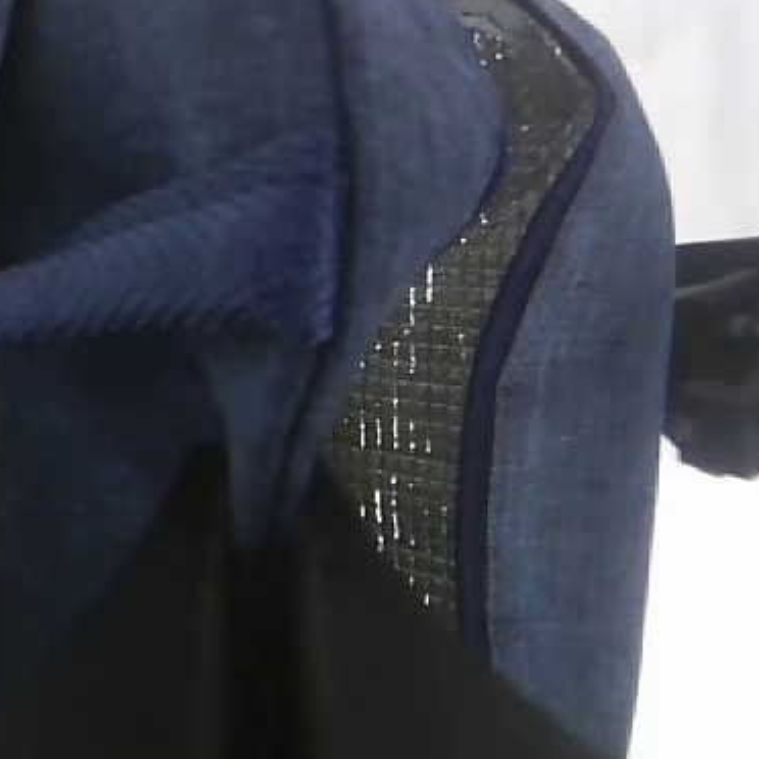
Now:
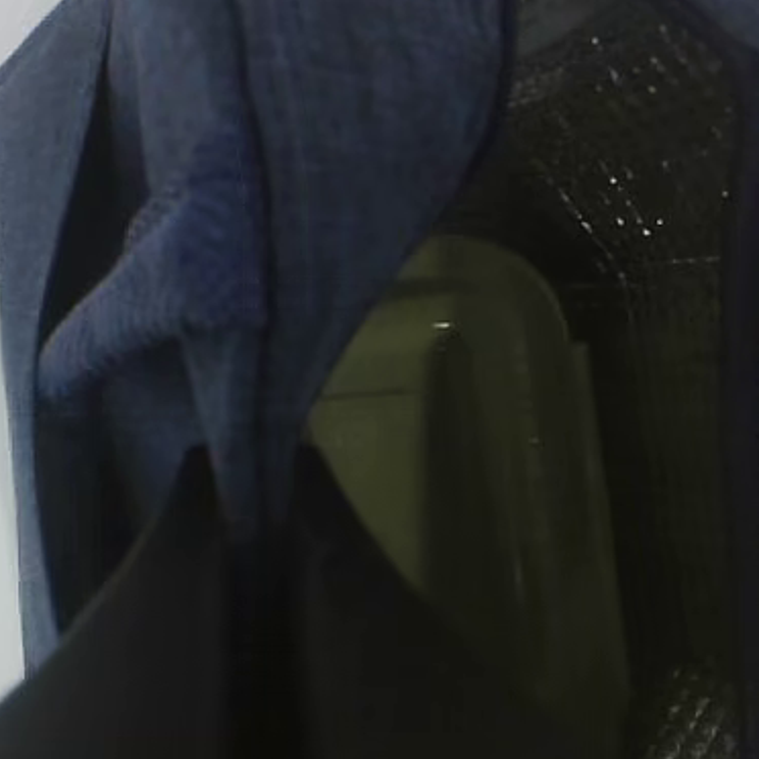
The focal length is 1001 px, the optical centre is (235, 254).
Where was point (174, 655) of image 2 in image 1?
on the gripper
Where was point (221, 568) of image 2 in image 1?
on the gripper
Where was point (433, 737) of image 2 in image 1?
on the gripper
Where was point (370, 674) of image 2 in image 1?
on the gripper
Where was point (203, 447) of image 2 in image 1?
on the gripper
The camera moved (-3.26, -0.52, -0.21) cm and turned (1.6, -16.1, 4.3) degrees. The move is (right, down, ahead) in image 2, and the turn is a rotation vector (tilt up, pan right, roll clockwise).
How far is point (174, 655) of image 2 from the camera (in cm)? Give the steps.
Match in image 1: it moves with the camera, so can't triangulate
Depth by eye ≈ 7.5 cm
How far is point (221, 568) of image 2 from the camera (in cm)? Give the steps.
Match in image 1: it moves with the camera, so can't triangulate
Depth by eye ≈ 8.9 cm
